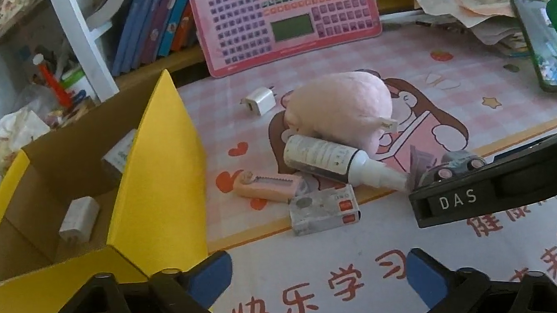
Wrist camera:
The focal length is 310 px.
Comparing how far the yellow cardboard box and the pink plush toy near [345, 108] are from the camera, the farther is the pink plush toy.
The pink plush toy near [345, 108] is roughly seven centimetres across.
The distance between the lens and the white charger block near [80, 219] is twenty-eight centimetres.
